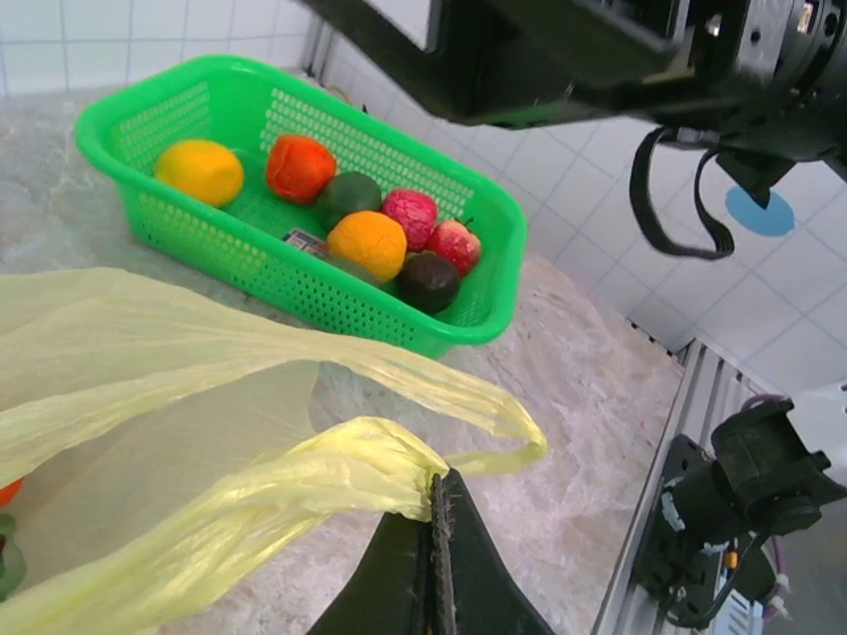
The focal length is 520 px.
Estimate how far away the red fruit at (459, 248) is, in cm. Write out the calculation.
Physical size ≈ 5.8 cm
Edges: (434, 229), (477, 262)
Size in pixels = √((477 - 434)² + (262 - 229)²) = 54 px
Depth = focal length · physical size / size in pixels = 520 · 5.8 / 54 = 55.9 cm
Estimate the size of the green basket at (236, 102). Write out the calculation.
Physical size ≈ 37.5 cm
Edges: (99, 101), (514, 304)
Size in pixels = √((514 - 99)² + (304 - 101)²) = 462 px
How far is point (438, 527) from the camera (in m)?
0.072
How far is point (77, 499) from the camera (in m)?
0.308
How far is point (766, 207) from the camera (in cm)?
61.8
